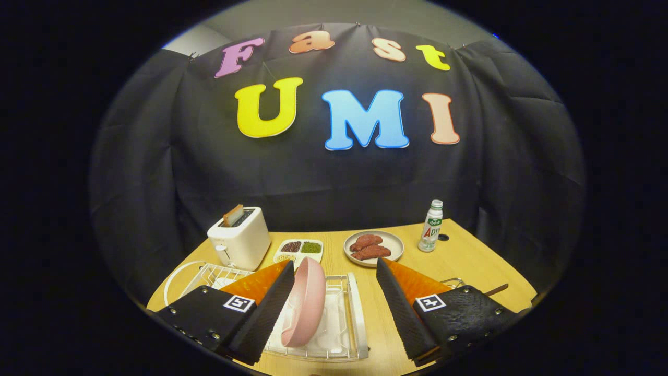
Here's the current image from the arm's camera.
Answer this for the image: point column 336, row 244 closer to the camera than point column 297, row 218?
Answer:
yes
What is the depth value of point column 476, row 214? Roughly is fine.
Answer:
79 cm
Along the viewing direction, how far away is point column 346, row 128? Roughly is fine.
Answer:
65 cm
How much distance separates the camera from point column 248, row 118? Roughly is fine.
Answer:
59 cm
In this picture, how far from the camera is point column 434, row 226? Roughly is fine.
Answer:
44 cm
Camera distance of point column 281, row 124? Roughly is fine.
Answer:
62 cm
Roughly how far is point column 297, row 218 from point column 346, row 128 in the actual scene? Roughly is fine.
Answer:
48 cm
